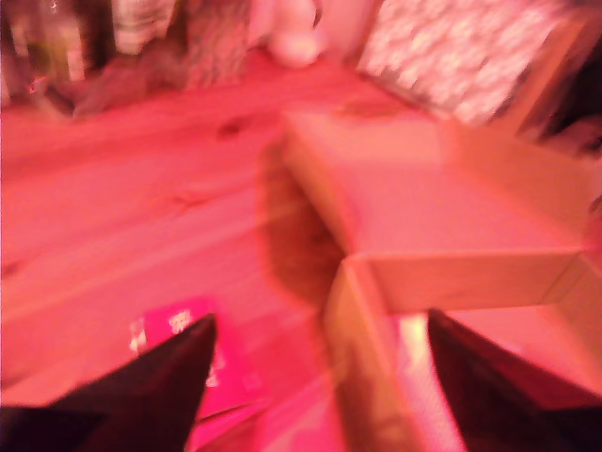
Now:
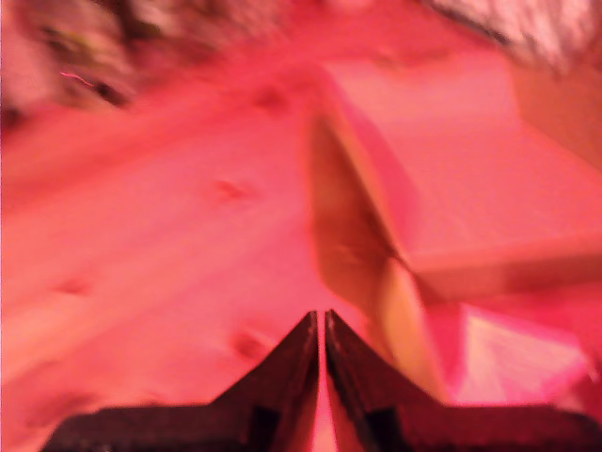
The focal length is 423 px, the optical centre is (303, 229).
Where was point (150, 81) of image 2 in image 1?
[117, 102]
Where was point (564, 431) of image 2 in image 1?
on the gripper
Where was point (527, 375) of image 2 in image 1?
hidden
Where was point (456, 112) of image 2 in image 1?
[402, 156]
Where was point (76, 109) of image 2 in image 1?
[36, 116]
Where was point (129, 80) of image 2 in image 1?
[96, 96]
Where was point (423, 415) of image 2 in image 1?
on the gripper
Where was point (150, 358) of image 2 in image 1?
[92, 348]
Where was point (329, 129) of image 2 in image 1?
[288, 162]
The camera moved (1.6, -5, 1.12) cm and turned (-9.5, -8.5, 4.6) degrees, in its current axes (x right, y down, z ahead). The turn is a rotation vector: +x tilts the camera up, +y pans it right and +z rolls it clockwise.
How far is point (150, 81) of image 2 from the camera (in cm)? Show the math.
In image 1: (117, 102)
Lens distortion: small
With the camera's turn undone = (117, 102) rotated by (9.5, 8.5, -4.6) degrees = (167, 44)
Shift in y = 44 - 81 = -37 px
Pixels from centre = 44 - 229 = -185 px
Depth = (focal length * move down - pixels from centre * move ahead) / shift = (423 * (-5) - (-185) * 1.12) / (-37) = (-2115 - (-207.2)) / (-37) = -1907.8 / (-37) = 51.6 cm
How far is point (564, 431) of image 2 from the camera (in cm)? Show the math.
In image 1: it moves with the camera, so can't triangulate
Depth ≈ 5.4 cm
